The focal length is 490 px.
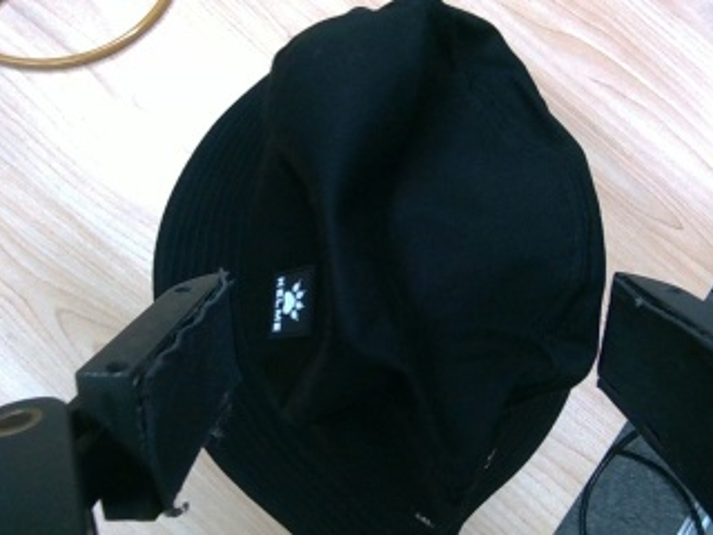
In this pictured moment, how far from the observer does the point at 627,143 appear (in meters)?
0.319

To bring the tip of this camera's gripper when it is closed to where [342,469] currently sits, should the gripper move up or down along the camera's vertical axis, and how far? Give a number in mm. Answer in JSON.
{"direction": "down", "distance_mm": 98}

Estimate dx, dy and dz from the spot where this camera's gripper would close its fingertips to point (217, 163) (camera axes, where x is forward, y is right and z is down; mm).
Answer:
(173, -94, -67)

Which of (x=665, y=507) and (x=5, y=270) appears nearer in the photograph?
(x=5, y=270)

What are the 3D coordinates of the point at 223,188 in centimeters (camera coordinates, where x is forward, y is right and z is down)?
(28.1, -7.6, -4.5)

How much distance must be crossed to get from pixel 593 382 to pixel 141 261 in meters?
0.277

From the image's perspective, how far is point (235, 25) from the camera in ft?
1.006

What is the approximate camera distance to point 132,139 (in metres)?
0.290

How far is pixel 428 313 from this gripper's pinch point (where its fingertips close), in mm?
111

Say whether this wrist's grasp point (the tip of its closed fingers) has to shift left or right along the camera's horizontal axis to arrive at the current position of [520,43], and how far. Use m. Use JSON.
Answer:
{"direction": "right", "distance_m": 0.097}

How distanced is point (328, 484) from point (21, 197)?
23.5cm

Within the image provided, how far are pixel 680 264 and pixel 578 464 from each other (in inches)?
5.83

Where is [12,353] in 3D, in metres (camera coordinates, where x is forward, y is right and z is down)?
(0.269, -0.186, 0.047)

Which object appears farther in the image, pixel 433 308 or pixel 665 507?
pixel 665 507

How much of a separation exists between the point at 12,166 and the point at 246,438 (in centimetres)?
20.4

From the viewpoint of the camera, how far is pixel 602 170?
1.032ft

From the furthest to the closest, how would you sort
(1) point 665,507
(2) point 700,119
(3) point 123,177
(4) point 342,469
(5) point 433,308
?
(1) point 665,507 → (2) point 700,119 → (3) point 123,177 → (4) point 342,469 → (5) point 433,308

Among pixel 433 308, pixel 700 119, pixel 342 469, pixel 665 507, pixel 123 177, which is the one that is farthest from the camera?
pixel 665 507

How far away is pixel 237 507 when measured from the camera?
0.869 ft

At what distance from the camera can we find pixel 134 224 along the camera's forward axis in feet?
0.928

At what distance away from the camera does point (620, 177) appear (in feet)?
1.034

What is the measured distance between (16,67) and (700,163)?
44.2 cm

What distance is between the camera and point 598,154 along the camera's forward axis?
1.035 feet

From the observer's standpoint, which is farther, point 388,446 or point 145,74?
point 145,74

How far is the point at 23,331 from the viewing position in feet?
0.890

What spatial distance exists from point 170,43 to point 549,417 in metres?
0.321

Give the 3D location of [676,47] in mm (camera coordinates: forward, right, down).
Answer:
(336, 230, -158)
